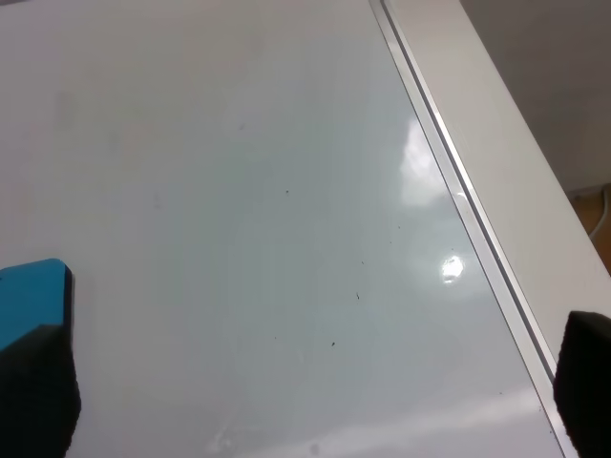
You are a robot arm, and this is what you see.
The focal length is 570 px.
fingertips to the eraser at 33,297 under 50 centimeters?
(A) Yes
(B) No
A
